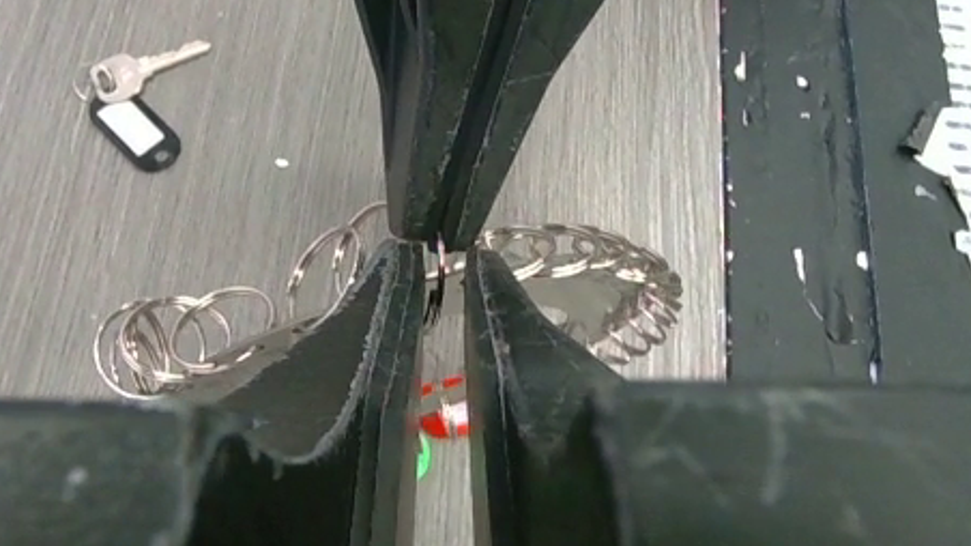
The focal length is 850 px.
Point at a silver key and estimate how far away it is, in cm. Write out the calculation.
Pixel: (117, 78)
Opposite edges: (95, 88), (204, 41)
Size in pixels = √((204 - 95)² + (88 - 41)²) = 119 px
Real size ≈ 5.1 cm
Distance from the camera = focal length × real size / size in pixels = 850 × 5.1 / 119 = 36.4 cm
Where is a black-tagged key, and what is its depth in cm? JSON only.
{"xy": [129, 123], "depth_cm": 36.1}
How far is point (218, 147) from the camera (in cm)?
36.1
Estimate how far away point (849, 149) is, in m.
0.373
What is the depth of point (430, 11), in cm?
12.0
